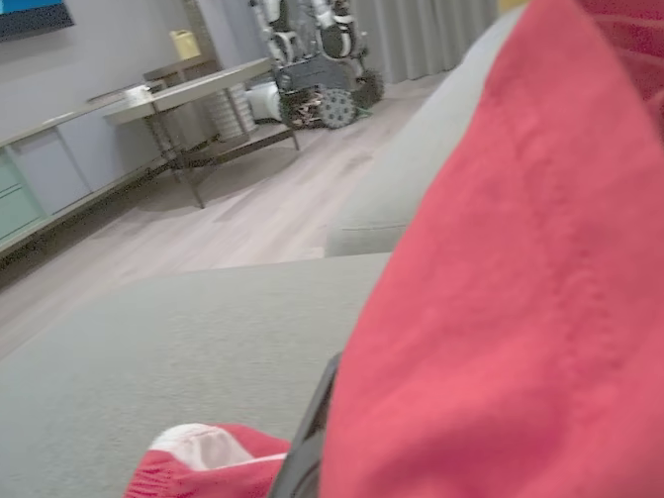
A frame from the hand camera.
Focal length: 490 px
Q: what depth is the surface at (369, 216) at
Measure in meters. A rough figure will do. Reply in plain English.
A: From the viewpoint of this photo, the surface at (369, 216) is 0.62 m away.
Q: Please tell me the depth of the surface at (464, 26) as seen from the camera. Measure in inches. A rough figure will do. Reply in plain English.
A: From where the picture was taken, the surface at (464, 26) is about 132 in away.
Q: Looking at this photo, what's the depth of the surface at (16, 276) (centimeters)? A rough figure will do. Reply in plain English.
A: The surface at (16, 276) appears at a camera distance of 213 cm.
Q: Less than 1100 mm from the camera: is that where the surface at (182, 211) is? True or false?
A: false
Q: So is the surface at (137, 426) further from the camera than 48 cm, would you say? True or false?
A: false
